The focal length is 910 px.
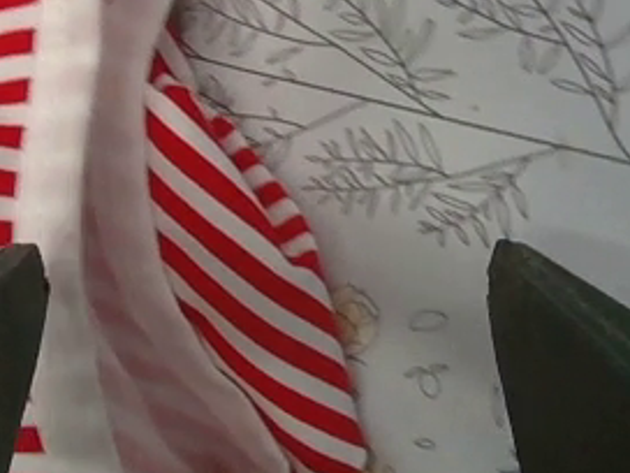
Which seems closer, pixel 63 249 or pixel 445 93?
pixel 63 249

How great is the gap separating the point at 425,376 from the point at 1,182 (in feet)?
0.314

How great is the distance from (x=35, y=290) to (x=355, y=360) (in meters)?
0.084

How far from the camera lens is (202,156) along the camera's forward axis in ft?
0.591

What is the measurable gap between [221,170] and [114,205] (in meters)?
0.024

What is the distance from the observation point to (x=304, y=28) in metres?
0.192

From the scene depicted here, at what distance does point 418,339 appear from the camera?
0.197m

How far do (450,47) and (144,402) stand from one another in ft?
0.298

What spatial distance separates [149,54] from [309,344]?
0.068 meters

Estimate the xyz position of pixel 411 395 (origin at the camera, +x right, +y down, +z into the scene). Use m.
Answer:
(0.020, 0.034, 0.200)

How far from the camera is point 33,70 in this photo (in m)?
0.163

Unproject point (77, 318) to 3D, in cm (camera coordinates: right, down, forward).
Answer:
(-4.1, 1.4, 15.9)

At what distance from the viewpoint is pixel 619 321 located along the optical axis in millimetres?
108

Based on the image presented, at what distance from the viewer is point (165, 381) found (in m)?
0.176

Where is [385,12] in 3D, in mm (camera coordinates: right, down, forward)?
(14, -46, 183)

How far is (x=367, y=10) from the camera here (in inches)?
7.29

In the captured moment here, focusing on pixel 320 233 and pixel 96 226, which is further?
pixel 320 233

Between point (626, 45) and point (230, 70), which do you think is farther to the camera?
point (230, 70)

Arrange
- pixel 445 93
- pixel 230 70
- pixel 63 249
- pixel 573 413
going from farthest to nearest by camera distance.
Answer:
pixel 230 70 → pixel 445 93 → pixel 63 249 → pixel 573 413

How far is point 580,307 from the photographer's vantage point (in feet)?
0.372

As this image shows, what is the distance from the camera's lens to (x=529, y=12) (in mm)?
171

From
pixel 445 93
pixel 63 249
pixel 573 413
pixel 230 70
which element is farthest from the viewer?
pixel 230 70
